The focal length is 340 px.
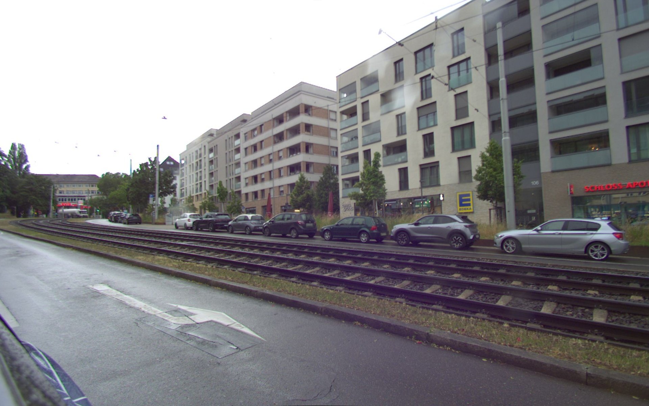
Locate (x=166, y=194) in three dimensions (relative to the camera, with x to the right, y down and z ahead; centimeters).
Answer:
(-2222, -113, 4913)

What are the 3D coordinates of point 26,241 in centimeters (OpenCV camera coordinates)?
(-1538, 201, 1767)

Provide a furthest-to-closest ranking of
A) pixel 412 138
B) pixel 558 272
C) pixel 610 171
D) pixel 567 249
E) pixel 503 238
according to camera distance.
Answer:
pixel 412 138 > pixel 610 171 > pixel 503 238 > pixel 567 249 > pixel 558 272

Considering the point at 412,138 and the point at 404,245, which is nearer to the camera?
the point at 404,245

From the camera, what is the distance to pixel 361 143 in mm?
40541

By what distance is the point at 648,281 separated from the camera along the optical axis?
284 inches

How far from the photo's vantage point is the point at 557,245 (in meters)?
12.4

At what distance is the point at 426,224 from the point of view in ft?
52.3

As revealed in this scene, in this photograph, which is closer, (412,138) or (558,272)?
(558,272)

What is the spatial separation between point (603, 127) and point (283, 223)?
72.9ft

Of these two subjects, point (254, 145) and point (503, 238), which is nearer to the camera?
point (503, 238)

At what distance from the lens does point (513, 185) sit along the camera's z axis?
17441mm

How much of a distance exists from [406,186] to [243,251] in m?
27.2

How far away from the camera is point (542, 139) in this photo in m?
25.4

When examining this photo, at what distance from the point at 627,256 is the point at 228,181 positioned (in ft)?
220

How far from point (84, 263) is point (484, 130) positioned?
96.4 ft

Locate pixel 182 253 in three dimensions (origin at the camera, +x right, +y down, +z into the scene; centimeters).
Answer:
(-525, 191, 1292)

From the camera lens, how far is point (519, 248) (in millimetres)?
13172

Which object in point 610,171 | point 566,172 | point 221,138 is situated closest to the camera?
point 610,171

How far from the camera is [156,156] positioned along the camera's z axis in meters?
47.6

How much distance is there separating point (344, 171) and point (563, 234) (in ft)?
103

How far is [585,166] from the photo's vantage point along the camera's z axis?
23.2m

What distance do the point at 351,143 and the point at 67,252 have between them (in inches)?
1310
